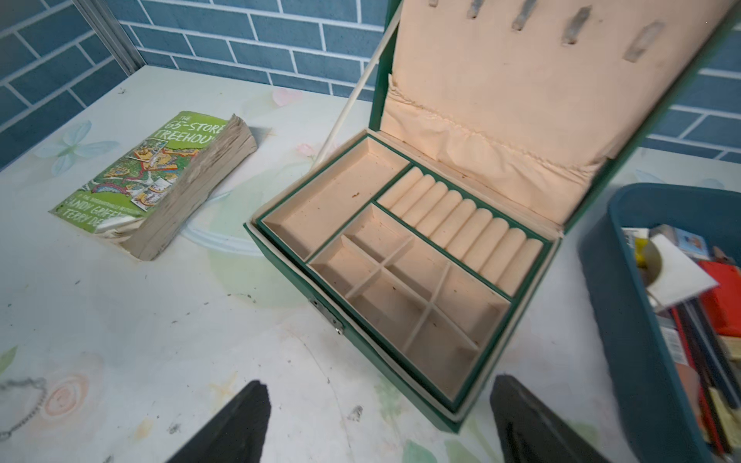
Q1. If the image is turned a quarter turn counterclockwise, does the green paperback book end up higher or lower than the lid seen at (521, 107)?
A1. lower

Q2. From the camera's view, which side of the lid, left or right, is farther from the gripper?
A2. right

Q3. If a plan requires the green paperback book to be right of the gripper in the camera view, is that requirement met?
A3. no

